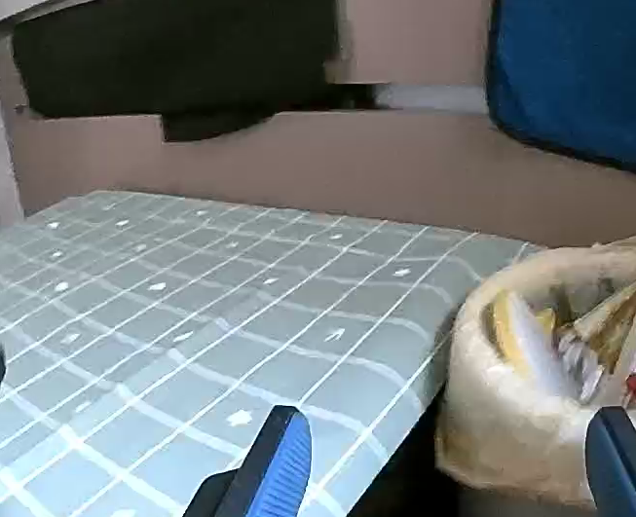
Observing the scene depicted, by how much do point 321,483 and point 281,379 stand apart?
0.092 meters

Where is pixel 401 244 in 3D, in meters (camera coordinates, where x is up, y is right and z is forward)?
(0.012, 0.074, 0.526)

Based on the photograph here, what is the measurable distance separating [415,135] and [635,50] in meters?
0.215

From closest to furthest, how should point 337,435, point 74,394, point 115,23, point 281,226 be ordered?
point 337,435, point 74,394, point 281,226, point 115,23

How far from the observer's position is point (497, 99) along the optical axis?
18.22 inches

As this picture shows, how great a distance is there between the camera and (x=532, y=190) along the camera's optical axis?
489mm

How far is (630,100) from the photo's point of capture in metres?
0.403

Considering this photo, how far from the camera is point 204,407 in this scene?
34.8cm

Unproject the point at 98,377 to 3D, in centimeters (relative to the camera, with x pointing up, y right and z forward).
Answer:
(-8.0, -15.4, 39.0)

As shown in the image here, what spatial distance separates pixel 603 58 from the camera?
1.322 ft

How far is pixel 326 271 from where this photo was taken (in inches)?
19.74

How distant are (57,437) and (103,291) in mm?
201

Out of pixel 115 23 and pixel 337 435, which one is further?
pixel 115 23

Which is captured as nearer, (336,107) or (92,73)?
(336,107)

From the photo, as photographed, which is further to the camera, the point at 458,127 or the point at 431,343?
the point at 458,127

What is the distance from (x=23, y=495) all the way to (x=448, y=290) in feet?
1.060

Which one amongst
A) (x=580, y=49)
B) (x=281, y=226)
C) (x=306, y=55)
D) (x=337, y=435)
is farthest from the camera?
(x=281, y=226)

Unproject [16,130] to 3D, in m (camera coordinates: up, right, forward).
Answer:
(0.227, -0.567, 0.987)

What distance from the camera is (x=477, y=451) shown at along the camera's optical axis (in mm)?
305

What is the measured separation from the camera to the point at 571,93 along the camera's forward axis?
429mm

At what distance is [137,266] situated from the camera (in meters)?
0.554

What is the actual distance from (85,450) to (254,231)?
1.068 ft

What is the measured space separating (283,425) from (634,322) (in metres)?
0.329
